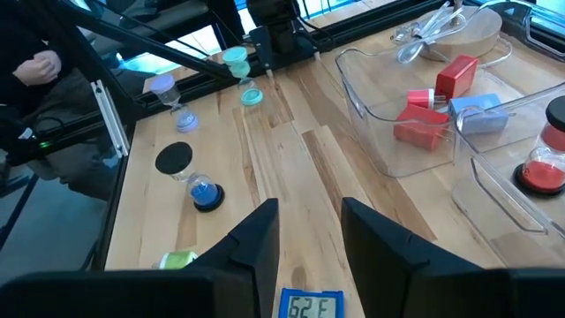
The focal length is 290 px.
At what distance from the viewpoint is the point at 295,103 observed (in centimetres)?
51.9

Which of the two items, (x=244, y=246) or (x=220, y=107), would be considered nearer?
(x=244, y=246)

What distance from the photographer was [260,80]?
1.969 ft

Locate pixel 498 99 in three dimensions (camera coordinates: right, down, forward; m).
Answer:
(0.272, -0.077, 0.365)

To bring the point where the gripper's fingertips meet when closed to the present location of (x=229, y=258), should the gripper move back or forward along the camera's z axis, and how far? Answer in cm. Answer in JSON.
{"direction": "back", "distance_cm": 4.8}

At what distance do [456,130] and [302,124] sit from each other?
256 millimetres

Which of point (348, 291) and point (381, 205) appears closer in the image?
point (348, 291)

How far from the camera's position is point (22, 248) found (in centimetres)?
158.7

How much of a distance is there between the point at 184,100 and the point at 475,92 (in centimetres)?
54.0

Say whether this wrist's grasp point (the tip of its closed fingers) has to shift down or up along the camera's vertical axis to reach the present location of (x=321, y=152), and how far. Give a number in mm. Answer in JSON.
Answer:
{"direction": "up", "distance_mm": 28}

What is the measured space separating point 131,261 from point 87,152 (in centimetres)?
93.9

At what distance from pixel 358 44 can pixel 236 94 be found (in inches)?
10.98

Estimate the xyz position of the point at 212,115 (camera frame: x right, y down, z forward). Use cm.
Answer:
(-14.8, -8.5, 55.9)

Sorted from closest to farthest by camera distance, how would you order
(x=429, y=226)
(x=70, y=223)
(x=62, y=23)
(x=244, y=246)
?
(x=244, y=246) < (x=429, y=226) < (x=62, y=23) < (x=70, y=223)

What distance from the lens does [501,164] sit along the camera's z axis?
1.105 ft

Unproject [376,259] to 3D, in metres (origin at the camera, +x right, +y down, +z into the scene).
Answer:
(0.023, 0.026, 0.074)

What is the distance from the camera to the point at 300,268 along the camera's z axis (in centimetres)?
31.5

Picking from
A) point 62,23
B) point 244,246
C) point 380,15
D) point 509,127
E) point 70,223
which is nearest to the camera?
point 244,246

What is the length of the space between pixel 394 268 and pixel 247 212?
332 mm

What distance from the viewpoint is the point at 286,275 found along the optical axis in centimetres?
31.5

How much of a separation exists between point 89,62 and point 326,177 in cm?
47.7

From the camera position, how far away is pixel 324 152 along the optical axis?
1.385ft

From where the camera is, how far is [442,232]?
30.2cm

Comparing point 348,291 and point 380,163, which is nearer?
point 348,291

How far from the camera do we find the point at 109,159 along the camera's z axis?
1225mm

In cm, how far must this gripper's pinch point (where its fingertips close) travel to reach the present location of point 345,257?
22.7

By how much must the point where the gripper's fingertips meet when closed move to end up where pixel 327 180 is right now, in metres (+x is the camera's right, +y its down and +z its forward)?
(0.043, 0.011, 0.277)
